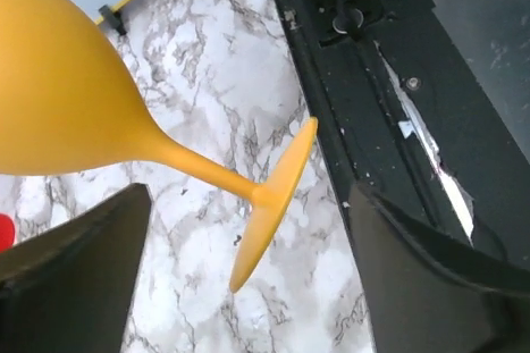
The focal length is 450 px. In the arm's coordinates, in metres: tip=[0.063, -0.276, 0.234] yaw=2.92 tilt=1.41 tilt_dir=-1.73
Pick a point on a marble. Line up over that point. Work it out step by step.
Marble: at (204, 52)
Spot straight below the gripper: (268, 210)
Gap right in the image ≈ -0.156 m
Gap up in the image ≈ 0.279 m
Image right, in the arm's axes = (cos(yaw), sin(yaw)) = (cos(2.92), sin(2.92)) = (-0.976, 0.220)
Image up, in the arm's axes = (-sin(yaw), cos(yaw)) = (-0.220, -0.976)
Move = gap right * image right + gap up * image up = -0.156 * (-0.976, 0.220) + 0.279 * (-0.220, -0.976) = (0.091, -0.307) m
New position = tip + move = (0.063, -0.276) + (0.091, -0.307) = (0.154, -0.583) m
Distance to move = sqrt(0.091^2 + (-0.307)^2) = 0.320 m
Lined up before moving (within 0.02 m)? 0.320 >= 0.02, so no
